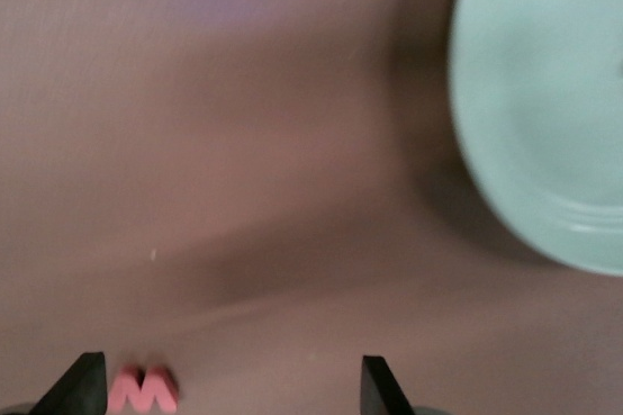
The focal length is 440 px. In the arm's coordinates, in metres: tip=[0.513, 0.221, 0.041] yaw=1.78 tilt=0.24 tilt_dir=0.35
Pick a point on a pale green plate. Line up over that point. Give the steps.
Pale green plate: at (536, 37)
Spot straight below the gripper: (238, 297)
Error right in the image ≈ 0.116 m
Error up in the image ≈ 0.115 m
Image right, in the arm's axes = (cos(yaw), sin(yaw)) = (cos(1.78), sin(1.78)) = (-0.208, 0.978)
Image up, in the arm's axes = (-sin(yaw), cos(yaw)) = (-0.978, -0.208)
Move = error right × image right + error up × image up = 0.116 × (-0.208, 0.978) + 0.115 × (-0.978, -0.208) = (-0.137, 0.090) m
Goal = tip + move = (0.513, 0.221) + (-0.137, 0.090) = (0.376, 0.311) m
Length of the move = √((-0.137)² + 0.090²) = 0.164 m
Lined up before moving (within 0.02 m)? 0.164 ≥ 0.02, so no
